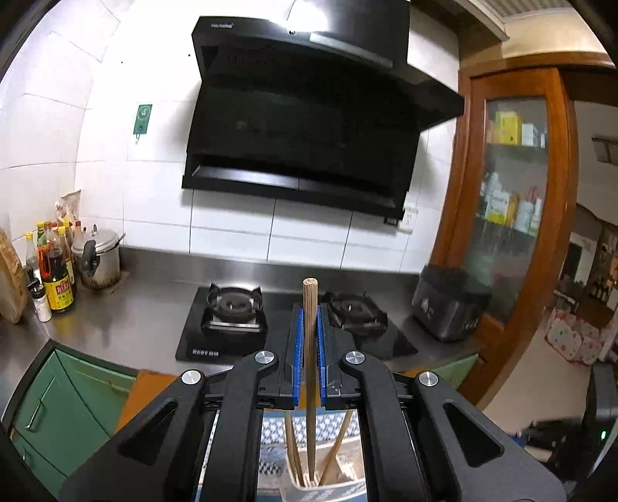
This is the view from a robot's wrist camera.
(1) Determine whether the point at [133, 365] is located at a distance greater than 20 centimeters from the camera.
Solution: Yes.
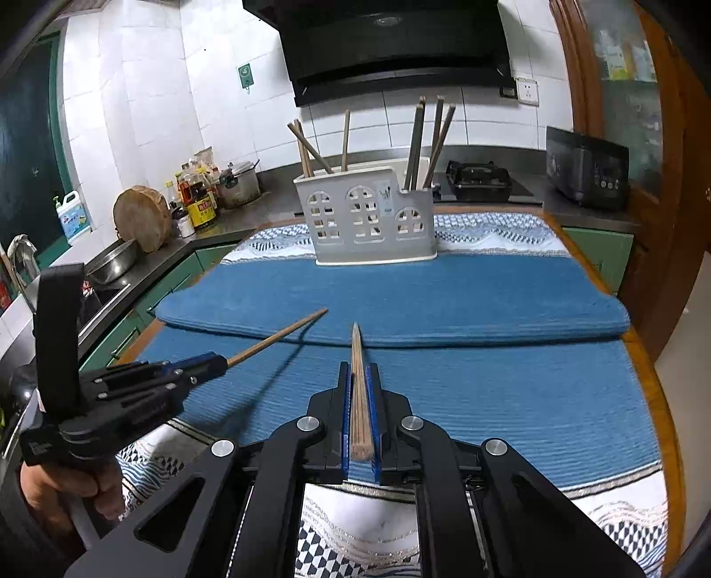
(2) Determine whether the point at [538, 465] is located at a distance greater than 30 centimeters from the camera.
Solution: No.
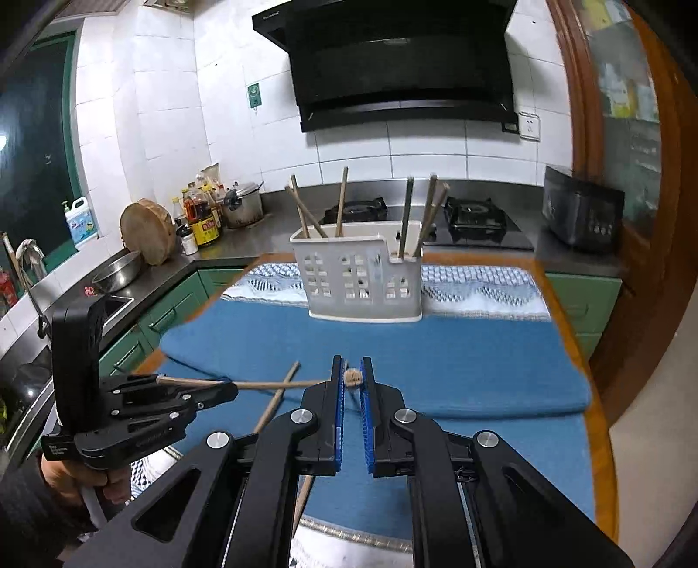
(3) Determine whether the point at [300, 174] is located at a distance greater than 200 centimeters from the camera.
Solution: No.
